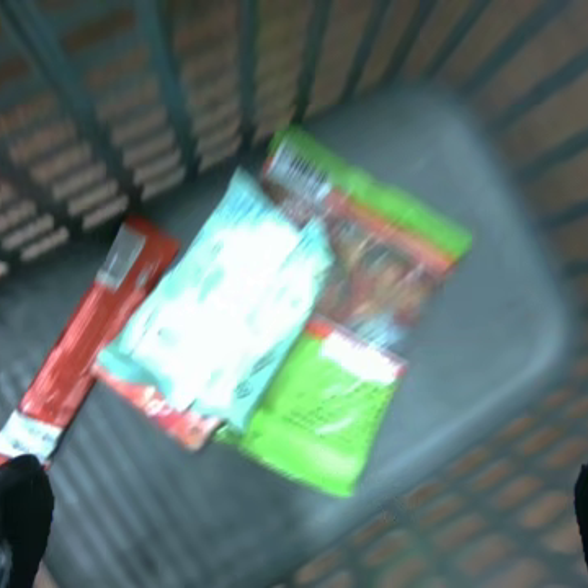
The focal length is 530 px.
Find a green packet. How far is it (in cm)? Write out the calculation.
Pixel: (400, 245)
Edge pixels: (246, 455), (376, 182)
Span in the image = sqrt((376 - 246)^2 + (455 - 182)^2) = 302 px
Real span ≈ 18.3 cm
Depth = focal length * real span / span in the image = 530 * 18.3 / 302 = 32.1 cm
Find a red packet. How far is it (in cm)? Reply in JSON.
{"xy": [142, 252], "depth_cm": 30.6}
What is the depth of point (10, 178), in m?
0.208
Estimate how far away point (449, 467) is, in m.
0.324
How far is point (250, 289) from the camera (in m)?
0.273
